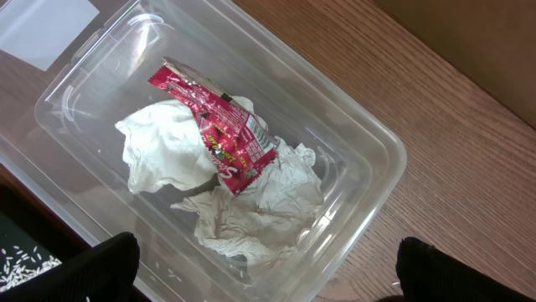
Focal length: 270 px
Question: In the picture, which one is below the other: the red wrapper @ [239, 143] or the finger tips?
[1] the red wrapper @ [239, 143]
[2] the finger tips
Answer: 2

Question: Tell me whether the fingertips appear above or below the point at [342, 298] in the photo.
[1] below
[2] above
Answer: 2

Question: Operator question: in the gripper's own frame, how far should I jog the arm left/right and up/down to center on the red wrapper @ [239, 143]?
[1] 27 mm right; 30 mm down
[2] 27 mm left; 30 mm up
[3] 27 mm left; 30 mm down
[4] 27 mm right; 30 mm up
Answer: 3

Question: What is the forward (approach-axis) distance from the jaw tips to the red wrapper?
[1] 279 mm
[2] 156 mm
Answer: 2

